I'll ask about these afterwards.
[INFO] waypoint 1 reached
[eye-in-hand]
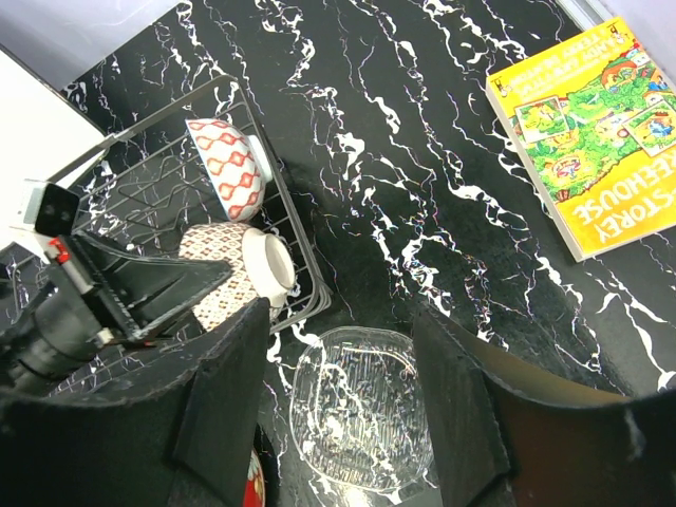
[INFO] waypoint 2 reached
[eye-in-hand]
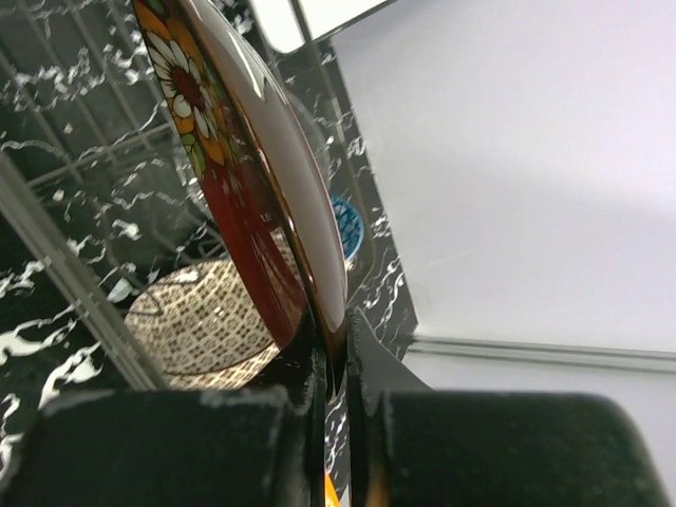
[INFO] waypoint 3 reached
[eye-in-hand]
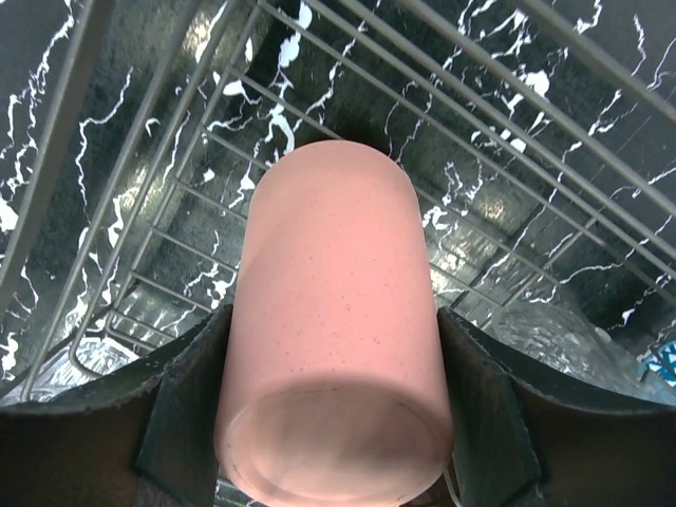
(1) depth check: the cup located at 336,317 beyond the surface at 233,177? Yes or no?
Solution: No
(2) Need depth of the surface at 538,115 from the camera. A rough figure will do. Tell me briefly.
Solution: That's 21 cm.
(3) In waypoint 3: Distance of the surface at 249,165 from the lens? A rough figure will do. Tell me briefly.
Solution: Looks like 22 cm.
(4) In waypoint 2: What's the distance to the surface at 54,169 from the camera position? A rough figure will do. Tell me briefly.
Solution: 28 cm from the camera.
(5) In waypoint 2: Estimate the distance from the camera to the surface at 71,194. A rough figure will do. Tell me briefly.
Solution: 29 cm or so.
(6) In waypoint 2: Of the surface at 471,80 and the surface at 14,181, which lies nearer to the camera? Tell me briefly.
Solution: That's the surface at 14,181.
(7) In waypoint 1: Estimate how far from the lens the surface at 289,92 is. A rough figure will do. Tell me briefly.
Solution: Somewhere near 51 cm.
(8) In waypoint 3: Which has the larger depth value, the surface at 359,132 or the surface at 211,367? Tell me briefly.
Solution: I'd go with the surface at 359,132.
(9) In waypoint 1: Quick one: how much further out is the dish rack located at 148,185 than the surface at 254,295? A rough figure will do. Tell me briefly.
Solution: By about 20 cm.
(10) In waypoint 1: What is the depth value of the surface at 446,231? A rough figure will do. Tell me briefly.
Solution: Looks like 42 cm.
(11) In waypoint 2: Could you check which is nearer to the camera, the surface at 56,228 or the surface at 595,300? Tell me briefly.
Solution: Pretty sure it's the surface at 56,228.
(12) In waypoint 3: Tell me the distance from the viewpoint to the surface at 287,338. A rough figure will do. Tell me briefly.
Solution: It's roughly 10 cm from the lens.
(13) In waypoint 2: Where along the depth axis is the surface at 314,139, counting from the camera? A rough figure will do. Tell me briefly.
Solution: Somewhere near 54 cm.
